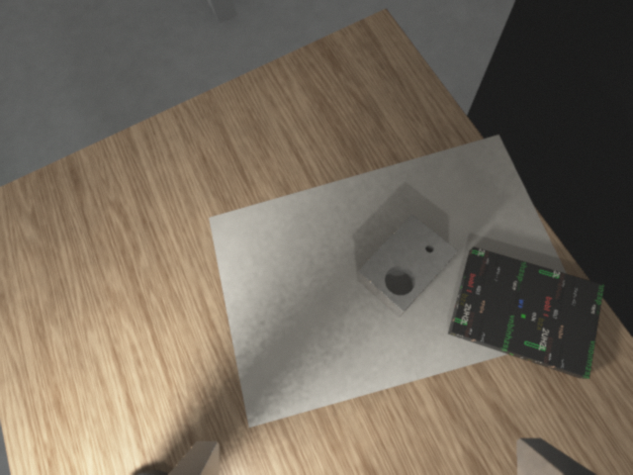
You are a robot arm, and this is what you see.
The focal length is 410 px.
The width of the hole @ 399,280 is 0.035 m.
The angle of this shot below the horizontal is 71 degrees.
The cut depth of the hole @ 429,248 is 0.019 m.
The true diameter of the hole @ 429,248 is 0.010 m.
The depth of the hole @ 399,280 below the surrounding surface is 0.025 m.
